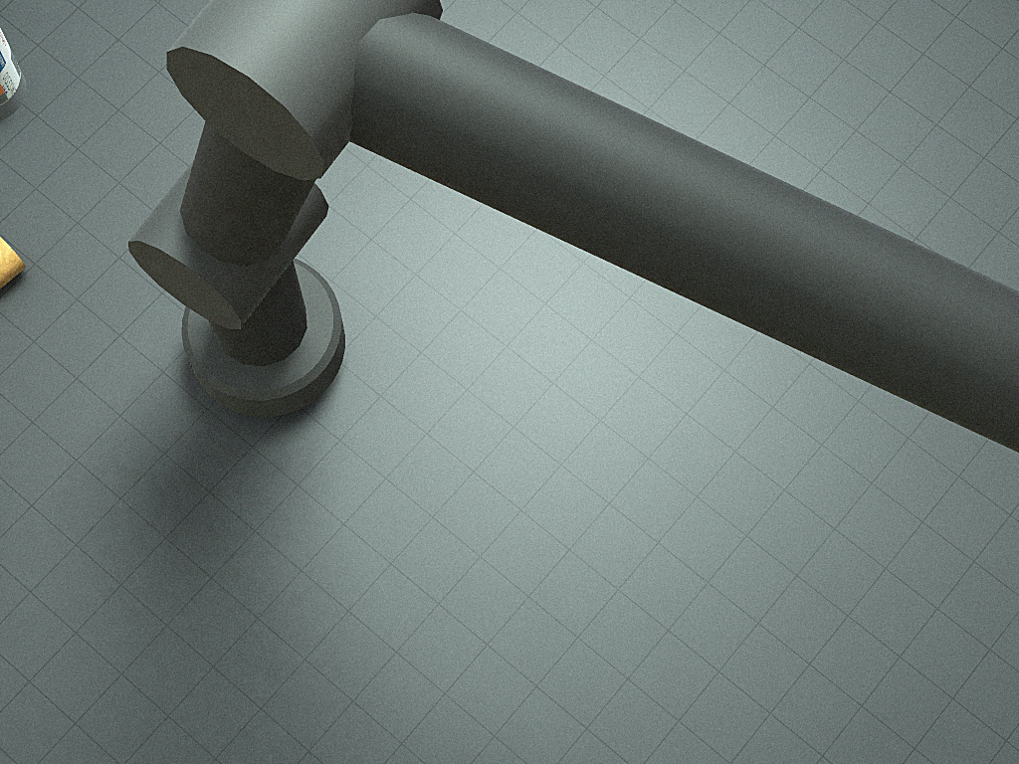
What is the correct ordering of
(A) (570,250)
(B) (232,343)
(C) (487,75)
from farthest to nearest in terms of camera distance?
(A) (570,250)
(B) (232,343)
(C) (487,75)

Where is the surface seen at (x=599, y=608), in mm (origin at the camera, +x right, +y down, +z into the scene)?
(49, 122, 959)

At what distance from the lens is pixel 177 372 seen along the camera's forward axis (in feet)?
3.30

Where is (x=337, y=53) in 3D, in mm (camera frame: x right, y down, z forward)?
(-58, -111, 596)

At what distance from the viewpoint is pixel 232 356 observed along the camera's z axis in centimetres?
96.9

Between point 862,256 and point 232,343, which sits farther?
point 232,343

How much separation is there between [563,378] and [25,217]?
330 mm

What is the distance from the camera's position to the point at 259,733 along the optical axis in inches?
36.78

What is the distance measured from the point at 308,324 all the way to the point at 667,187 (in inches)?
16.12

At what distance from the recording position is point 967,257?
1.03 metres

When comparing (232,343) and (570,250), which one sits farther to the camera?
(570,250)

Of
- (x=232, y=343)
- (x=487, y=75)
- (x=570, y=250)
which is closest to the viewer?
(x=487, y=75)

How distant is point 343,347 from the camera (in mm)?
1001

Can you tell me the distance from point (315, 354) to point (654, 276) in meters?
0.38

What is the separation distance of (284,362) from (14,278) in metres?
0.18

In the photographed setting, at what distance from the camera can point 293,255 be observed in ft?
2.84

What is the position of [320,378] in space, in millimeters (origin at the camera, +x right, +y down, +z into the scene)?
(-104, -2, 978)

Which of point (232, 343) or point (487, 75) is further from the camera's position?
point (232, 343)

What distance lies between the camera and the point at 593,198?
0.61 meters

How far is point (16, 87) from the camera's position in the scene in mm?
1051

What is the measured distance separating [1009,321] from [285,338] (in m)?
0.45

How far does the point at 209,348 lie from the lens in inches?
38.32

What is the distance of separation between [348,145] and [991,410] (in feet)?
1.75
